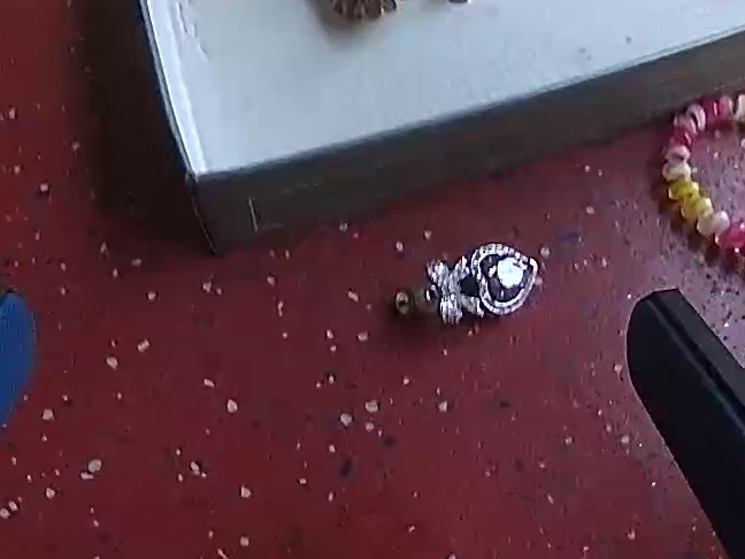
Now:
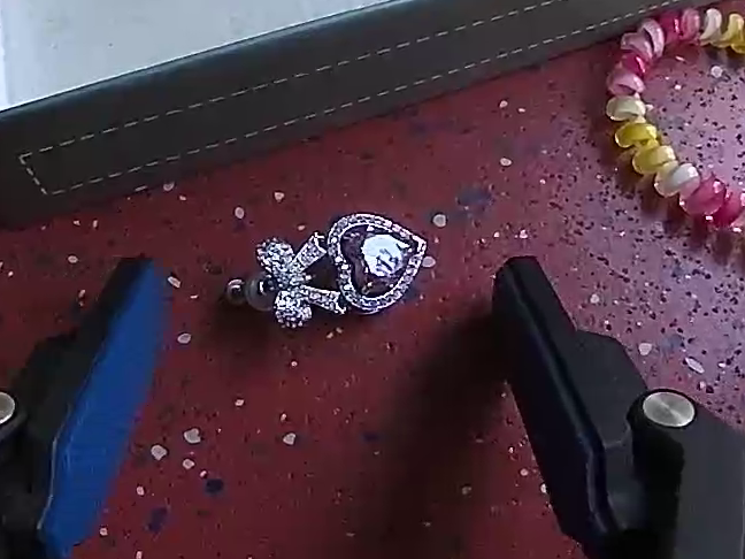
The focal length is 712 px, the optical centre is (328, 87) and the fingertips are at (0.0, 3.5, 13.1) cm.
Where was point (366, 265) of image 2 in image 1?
[497, 281]
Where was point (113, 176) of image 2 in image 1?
[307, 217]
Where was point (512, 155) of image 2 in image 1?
[594, 205]
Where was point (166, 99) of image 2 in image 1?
[358, 163]
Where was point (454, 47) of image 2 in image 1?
[552, 127]
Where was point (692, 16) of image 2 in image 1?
[727, 101]
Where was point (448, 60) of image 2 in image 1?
[547, 136]
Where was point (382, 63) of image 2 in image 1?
[501, 139]
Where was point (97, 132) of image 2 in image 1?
[308, 184]
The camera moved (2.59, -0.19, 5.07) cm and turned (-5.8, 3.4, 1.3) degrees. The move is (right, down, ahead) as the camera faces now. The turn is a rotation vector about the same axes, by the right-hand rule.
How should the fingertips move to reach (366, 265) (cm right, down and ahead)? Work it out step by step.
In image 1: (497, 281)
Lens distortion: too large to triangulate
Depth ≈ 12.2 cm
Right of the camera = (x - centre x) * depth / focal length = (366 - 328) * 12.2 / 712 = 0.7 cm
Down from the camera = (y - centre y) * depth / focal length = (265 - 87) * 12.2 / 712 = 3.0 cm
Offset = (right, down, depth) - fingertips = (0.7, 3.0, 12.2) - (0.0, 3.5, 13.1) = (0.7, -0.5, -0.9) cm
Between the fingers? yes
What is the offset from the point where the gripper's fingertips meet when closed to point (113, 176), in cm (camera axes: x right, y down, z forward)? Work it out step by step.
In image 1: (307, 217)
Lens distortion: small
Without the rotation = (307, 217) rotated by (5.8, -3.4, -1.3) degrees = (267, 145)
Parallax in x = 267 - 113 = 154 px
Pixels from centre = 267 - 328 = -61 px
Depth = (focal length * move right - pixels from centre * move ahead) / parallax = (712 * 2.59 - (-61) * 5.07) / 154 = (1844.08 - (-309.27)) / 154 = 2153.35 / 154 = 14.0 cm
Right of the camera ≈ -4.4 cm
Down from the camera ≈ 1.8 cm
Offset = (right, down, depth) - fingertips = (-4.4, 1.8, 14.0) - (0.0, 3.5, 13.1) = (-4.4, -1.7, 0.9) cm
Between the fingers? maybe
